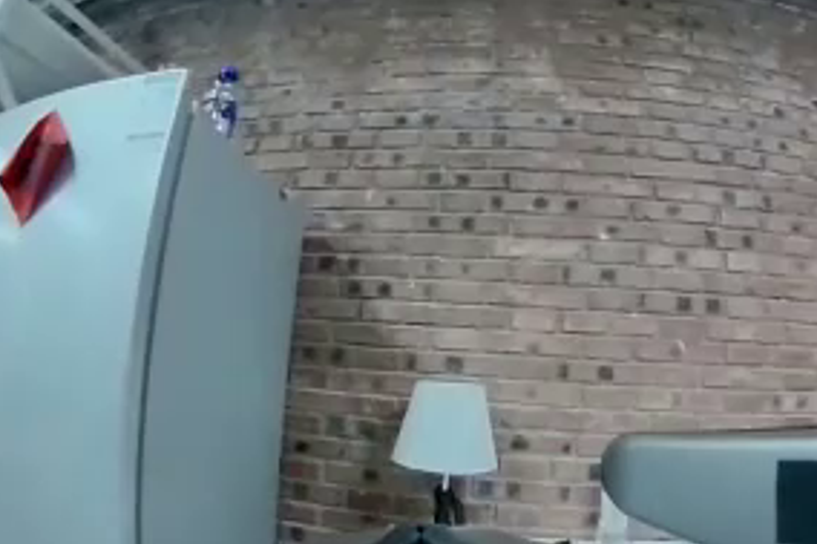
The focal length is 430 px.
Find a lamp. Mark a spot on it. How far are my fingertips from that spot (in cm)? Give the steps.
Where the fingertips would meet: at (442, 509), depth ≈ 11.0 cm
Lamp: at (447, 438), depth ≈ 80.2 cm
Ahead = object depth - fingertip depth = 80.2 - 11.0 = 69.2 cm
Right of the fingertips ≈ 5.7 cm
Down from the fingertips ≈ 19.3 cm
Distance = √(ahead² + right² + down²) = √(69.2² + 5.7² + 19.3²) = 72.1 cm
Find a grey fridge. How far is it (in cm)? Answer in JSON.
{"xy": [113, 332], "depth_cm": 50.3}
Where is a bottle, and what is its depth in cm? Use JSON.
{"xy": [222, 102], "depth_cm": 78.3}
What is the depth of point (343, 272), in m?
1.103
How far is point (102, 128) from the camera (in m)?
0.549
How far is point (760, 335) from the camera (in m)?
0.932
